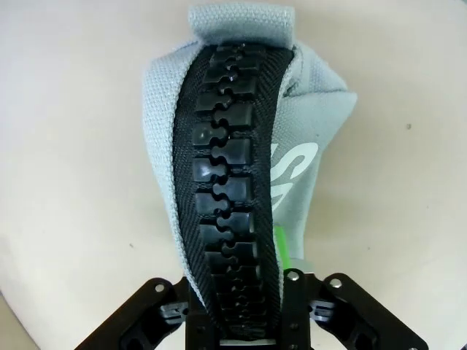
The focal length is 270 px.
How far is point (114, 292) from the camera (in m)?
0.20
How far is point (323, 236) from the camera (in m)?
0.16
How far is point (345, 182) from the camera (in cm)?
14.6
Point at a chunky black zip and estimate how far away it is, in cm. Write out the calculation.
Location: (228, 98)
Edges: (175, 188), (269, 192)
Span in pixels = sqrt((269 - 175)^2 + (192 - 188)^2) = 94 px
Physical span: about 2.4 cm
Depth = focal length * physical span / span in pixels = 270 * 2.4 / 94 = 6.9 cm
